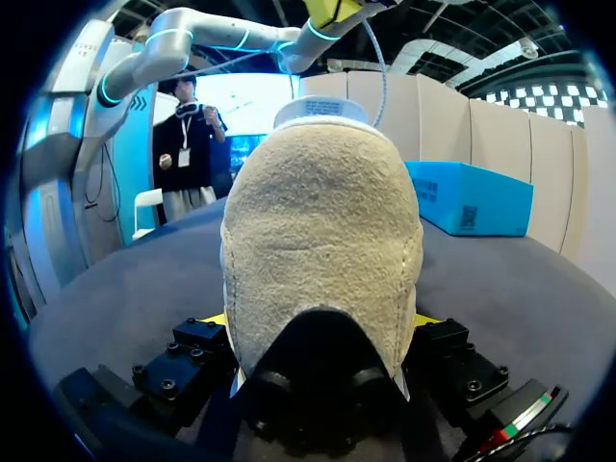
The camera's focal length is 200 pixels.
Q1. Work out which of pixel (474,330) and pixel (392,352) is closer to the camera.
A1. pixel (392,352)

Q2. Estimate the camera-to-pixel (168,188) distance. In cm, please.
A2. 101.5

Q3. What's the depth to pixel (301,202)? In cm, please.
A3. 6.5

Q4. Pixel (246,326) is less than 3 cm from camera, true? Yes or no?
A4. No

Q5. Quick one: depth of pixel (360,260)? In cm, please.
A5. 6.4

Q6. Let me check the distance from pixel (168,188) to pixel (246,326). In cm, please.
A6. 140.1

